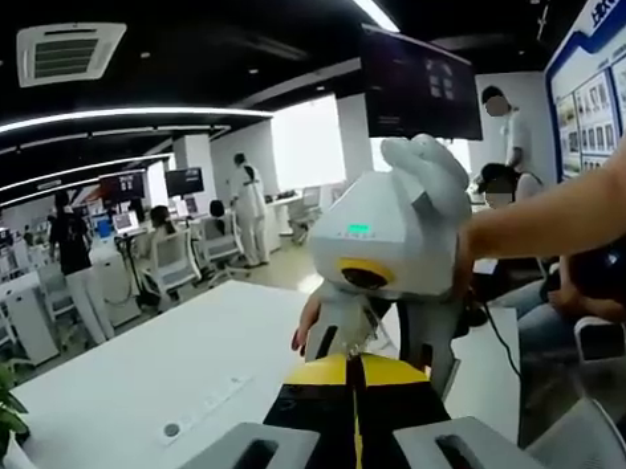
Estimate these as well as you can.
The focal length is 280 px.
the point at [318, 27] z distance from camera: 2.7 m
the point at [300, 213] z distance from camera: 4.9 m
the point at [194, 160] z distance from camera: 6.3 m
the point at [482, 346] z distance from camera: 0.5 m
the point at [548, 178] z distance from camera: 3.1 m
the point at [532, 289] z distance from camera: 1.0 m
